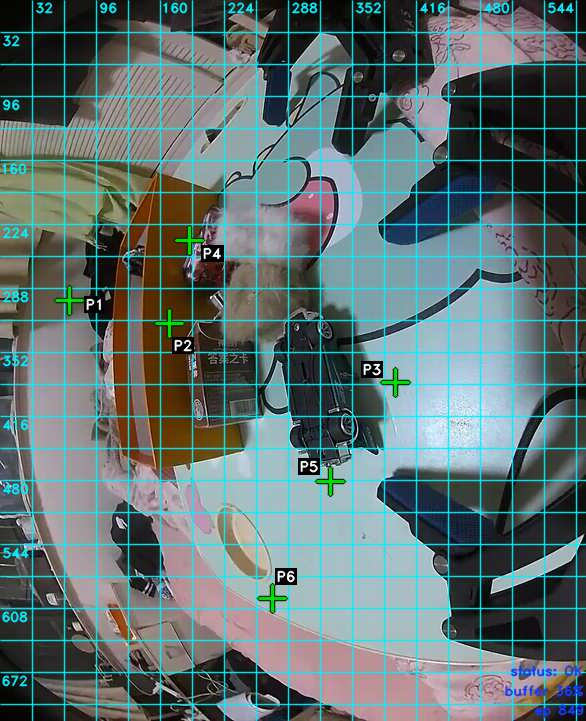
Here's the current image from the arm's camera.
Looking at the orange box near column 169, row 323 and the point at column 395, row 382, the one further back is the orange box near column 169, row 323.
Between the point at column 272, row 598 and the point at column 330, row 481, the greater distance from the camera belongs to the point at column 272, row 598.
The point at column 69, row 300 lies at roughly 100 centimetres from the camera.
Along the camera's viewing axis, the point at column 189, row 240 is 20 centimetres out.
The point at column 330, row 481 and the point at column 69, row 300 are 152 centimetres apart.
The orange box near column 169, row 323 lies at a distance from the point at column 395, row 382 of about 15 centimetres.
